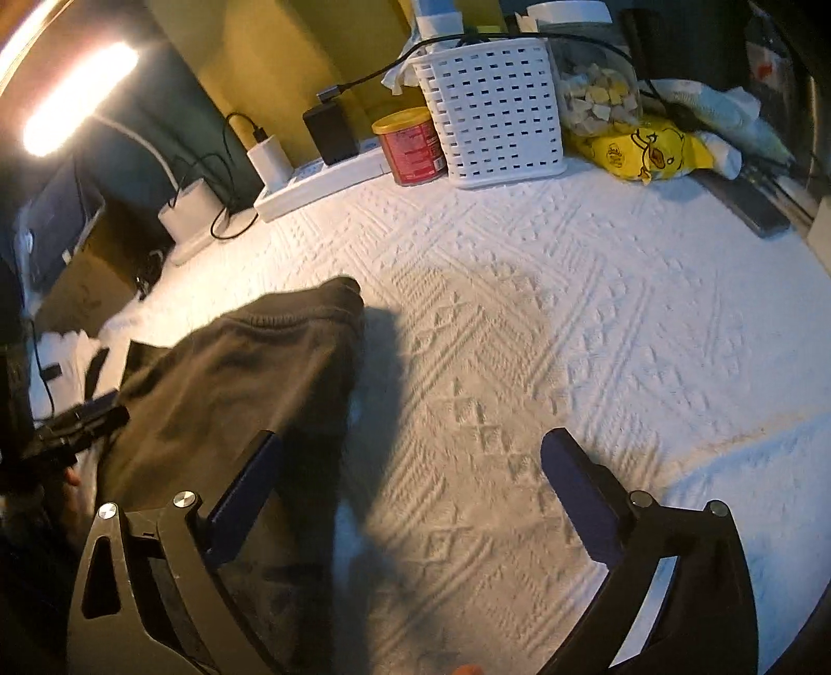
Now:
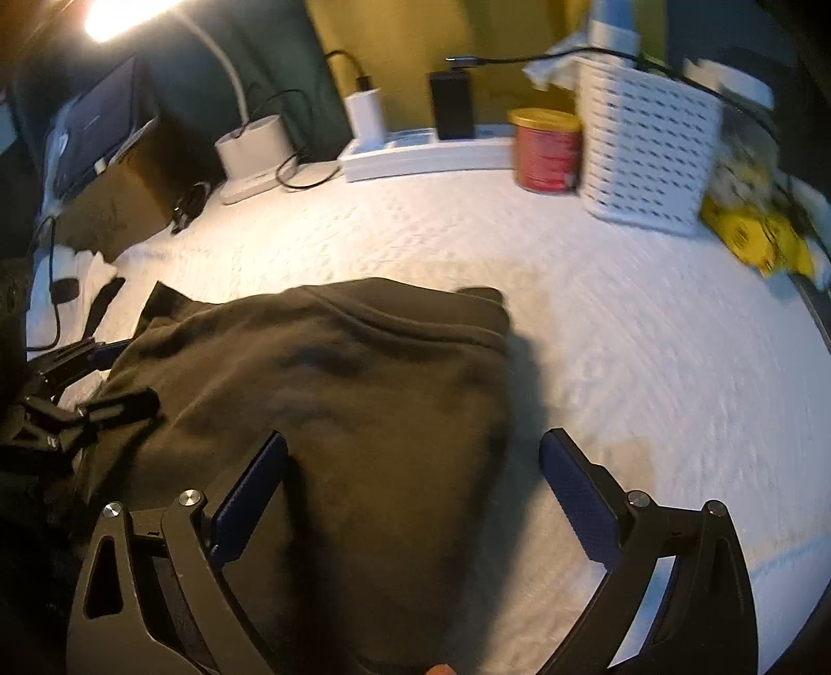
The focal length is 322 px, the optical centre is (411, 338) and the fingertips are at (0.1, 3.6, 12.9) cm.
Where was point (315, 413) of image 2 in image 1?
[237, 399]
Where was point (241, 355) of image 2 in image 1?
[190, 375]
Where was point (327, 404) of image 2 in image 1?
[244, 390]
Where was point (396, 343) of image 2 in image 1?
[276, 335]
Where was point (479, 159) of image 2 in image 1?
[366, 171]
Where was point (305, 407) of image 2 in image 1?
[231, 397]
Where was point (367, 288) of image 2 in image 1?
[261, 302]
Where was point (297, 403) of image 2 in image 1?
[225, 395]
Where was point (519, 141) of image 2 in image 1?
[384, 147]
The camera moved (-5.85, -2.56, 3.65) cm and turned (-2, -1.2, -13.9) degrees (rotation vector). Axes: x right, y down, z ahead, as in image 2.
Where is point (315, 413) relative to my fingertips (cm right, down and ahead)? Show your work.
Same point in image 1: (237, 399)
Lens distortion: too large to triangulate
Depth by eye ≈ 11.8 cm
Right of the camera ≈ -3.7 cm
Down from the camera ≈ 2.9 cm
Offset = (right, down, depth) - fingertips = (-3.7, 2.9, 11.8) - (0.1, 3.6, 12.9) = (-3.8, -0.7, -1.1) cm
Is that point where the fingertips would close? maybe
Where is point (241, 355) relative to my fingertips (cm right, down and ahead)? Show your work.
Same point in image 1: (190, 375)
Lens distortion: too large to triangulate
Depth by eye ≈ 13.7 cm
Right of the camera ≈ -8.1 cm
Down from the camera ≈ 0.8 cm
Offset = (right, down, depth) - fingertips = (-8.1, 0.8, 13.7) - (0.1, 3.6, 12.9) = (-8.2, -2.8, 0.8) cm
Is that point where the fingertips would close? no
